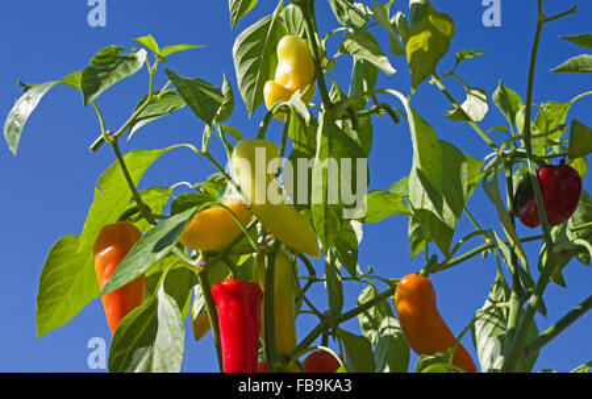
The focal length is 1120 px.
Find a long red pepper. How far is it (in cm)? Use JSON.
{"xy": [238, 323], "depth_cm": 77.7}
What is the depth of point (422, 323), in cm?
83.7
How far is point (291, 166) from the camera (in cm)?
77.1
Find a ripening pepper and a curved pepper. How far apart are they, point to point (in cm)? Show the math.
Ripening pepper: at (270, 196), depth ≈ 75.0 cm
Curved pepper: at (109, 262), depth ≈ 80.4 cm
Offset in the image plane ≈ 12.6 cm
Depth offset = 80.4 − 75.0 = 5.4 cm
Total distance = √(offset in the image plane² + depth offset²) = √(12.6² + 5.4²) = 13.7 cm
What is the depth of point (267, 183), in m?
0.753
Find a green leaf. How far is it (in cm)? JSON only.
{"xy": [79, 256], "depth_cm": 86.1}
